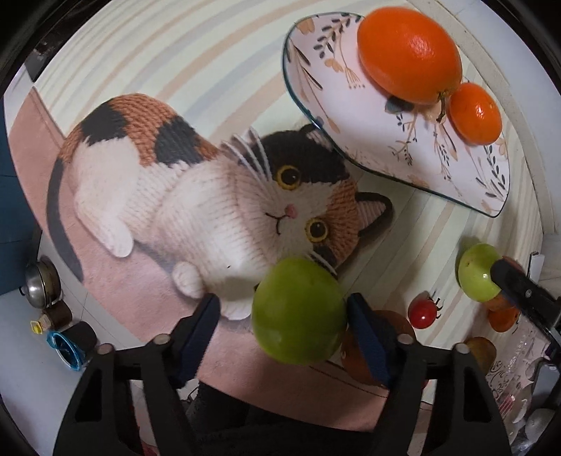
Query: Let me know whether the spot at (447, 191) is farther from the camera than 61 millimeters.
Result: yep
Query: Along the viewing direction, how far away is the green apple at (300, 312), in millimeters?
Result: Roughly 96 millimeters.
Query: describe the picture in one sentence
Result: A black gripper is at a round green fruit on a cat-print surface, with a patterned plate of orange fruit above and more small fruit and a second black gripper on the right.
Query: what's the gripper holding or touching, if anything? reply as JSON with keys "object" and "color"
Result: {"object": "round fruit", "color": "green"}
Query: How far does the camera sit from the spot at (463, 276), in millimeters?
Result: I'd estimate 144 millimeters.
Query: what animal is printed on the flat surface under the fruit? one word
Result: cat
